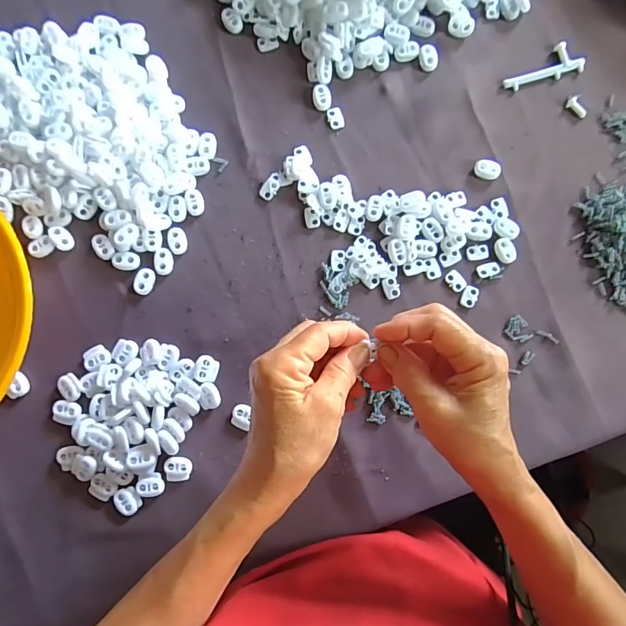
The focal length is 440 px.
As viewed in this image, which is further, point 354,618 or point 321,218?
point 321,218

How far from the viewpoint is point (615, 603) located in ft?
0.807

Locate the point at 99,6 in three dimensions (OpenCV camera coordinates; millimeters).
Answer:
(-190, -268, 443)

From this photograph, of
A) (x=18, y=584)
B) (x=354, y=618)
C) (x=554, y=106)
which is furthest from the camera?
(x=554, y=106)

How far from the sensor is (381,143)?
41.6cm

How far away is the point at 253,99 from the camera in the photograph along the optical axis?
42.4 centimetres

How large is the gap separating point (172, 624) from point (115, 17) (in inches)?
19.42

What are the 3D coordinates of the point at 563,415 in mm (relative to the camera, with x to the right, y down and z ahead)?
(214, 89, 357)

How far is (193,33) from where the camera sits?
1.445 feet

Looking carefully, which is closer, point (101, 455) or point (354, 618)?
point (354, 618)

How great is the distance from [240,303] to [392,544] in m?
0.236

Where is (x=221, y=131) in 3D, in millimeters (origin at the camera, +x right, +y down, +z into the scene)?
(-80, -154, 415)

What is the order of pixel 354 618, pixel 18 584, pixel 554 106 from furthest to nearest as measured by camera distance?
1. pixel 554 106
2. pixel 18 584
3. pixel 354 618

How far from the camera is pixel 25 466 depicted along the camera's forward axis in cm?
34.8

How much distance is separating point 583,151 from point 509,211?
0.092 meters

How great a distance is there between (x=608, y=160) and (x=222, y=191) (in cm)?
34.7

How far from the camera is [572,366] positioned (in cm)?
36.6

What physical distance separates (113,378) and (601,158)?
0.468m

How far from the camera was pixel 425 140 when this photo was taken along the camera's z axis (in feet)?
1.362

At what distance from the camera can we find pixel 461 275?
0.384 meters

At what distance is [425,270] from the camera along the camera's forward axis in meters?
0.385

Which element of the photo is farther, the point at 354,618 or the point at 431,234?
the point at 431,234

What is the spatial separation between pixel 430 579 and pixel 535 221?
1.025ft
